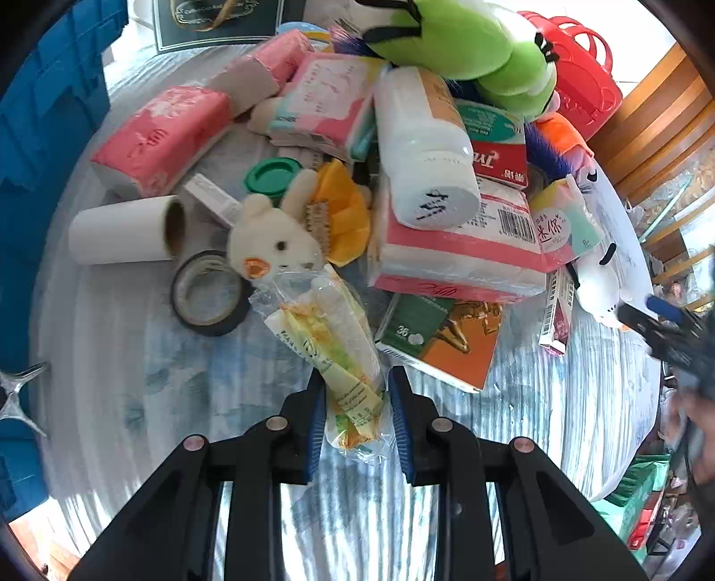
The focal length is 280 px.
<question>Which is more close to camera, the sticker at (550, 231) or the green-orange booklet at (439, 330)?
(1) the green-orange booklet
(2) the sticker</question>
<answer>1</answer>
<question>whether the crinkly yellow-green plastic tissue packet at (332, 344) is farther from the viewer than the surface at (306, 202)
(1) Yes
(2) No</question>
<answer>2</answer>
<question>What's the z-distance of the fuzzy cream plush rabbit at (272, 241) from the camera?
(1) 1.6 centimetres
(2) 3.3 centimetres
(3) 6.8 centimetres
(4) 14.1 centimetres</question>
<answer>4</answer>
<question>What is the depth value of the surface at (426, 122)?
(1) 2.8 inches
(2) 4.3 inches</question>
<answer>2</answer>
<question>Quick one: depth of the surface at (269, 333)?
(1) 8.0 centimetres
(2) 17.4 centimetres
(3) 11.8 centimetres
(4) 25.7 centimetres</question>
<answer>2</answer>
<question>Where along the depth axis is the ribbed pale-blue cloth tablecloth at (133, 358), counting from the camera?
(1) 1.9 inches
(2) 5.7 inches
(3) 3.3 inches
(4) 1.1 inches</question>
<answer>2</answer>
